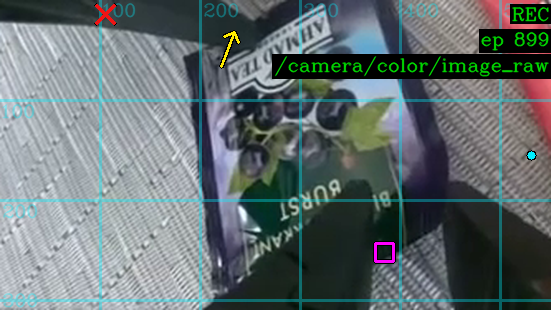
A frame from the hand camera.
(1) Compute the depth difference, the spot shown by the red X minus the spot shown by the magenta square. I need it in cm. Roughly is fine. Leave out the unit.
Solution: 2
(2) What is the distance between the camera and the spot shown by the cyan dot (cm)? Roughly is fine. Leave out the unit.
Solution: 10
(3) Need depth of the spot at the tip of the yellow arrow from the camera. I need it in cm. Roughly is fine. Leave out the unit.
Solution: 14
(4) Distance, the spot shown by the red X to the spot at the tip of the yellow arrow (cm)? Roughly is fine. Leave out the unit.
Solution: 3
